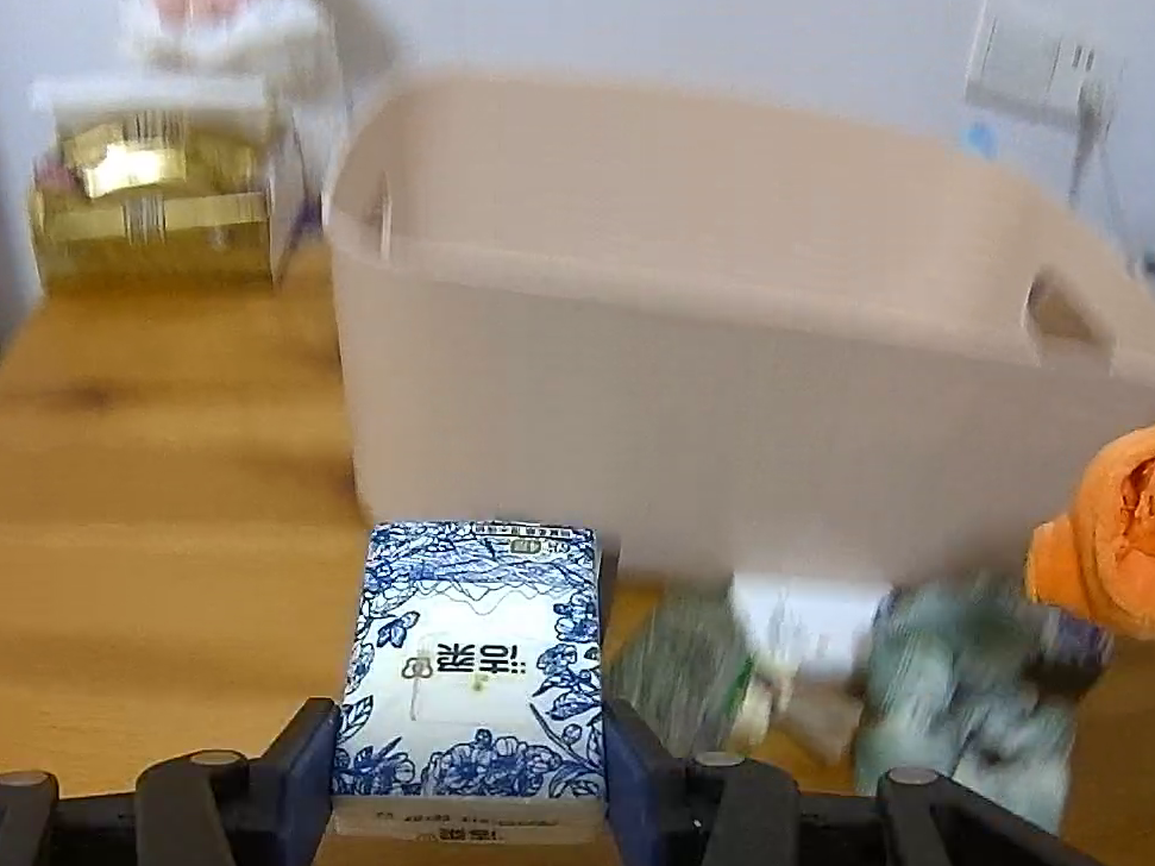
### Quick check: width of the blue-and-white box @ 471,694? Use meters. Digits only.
0.043

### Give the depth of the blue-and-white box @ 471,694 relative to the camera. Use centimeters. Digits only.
14.7

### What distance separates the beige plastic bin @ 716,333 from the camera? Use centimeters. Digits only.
20.9

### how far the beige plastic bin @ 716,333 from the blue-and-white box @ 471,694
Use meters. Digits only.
0.114

